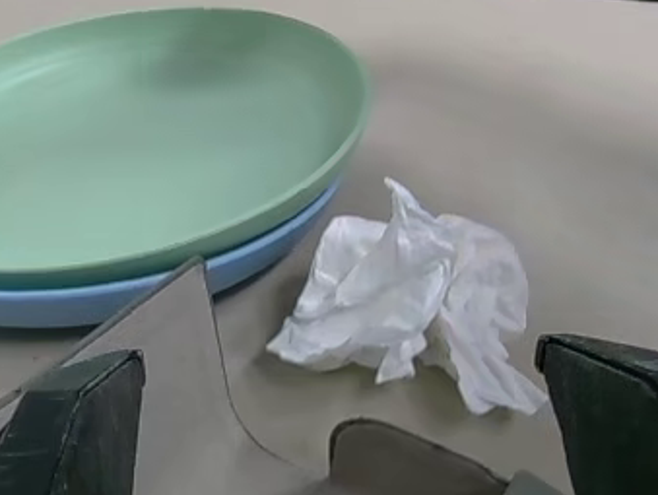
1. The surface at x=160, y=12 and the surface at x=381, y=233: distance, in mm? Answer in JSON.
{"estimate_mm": 195}
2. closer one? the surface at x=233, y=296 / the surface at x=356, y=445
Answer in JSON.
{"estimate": "surface at x=356, y=445"}
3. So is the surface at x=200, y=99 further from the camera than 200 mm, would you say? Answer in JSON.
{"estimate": true}
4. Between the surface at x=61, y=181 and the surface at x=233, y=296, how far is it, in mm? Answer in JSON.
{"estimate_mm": 103}
